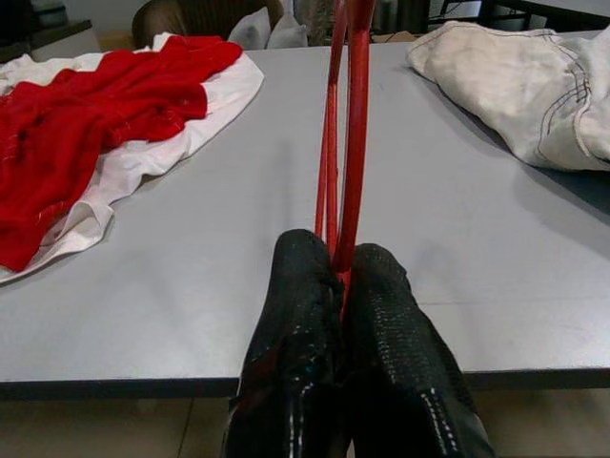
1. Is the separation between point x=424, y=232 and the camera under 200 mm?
No
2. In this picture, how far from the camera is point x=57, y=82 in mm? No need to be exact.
494 mm
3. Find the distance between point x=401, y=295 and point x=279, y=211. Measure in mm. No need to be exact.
226 mm
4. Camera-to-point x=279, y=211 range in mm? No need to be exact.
293 mm
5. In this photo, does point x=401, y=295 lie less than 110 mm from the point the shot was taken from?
Yes
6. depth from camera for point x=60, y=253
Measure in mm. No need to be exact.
256 mm
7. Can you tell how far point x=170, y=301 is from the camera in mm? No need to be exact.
225 mm
